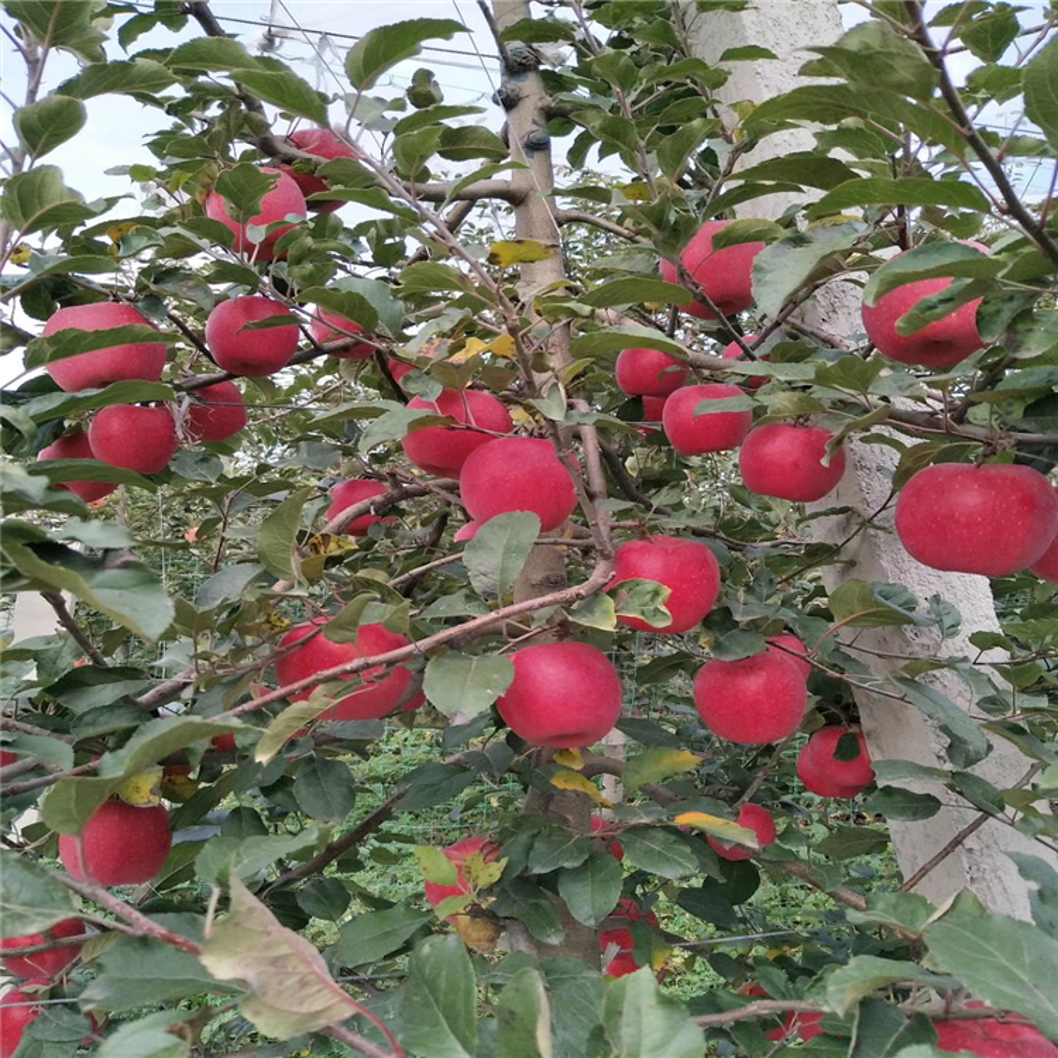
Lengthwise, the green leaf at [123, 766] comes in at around 10.9cm.
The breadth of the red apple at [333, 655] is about 9.2cm.
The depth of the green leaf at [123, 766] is 71.1cm.
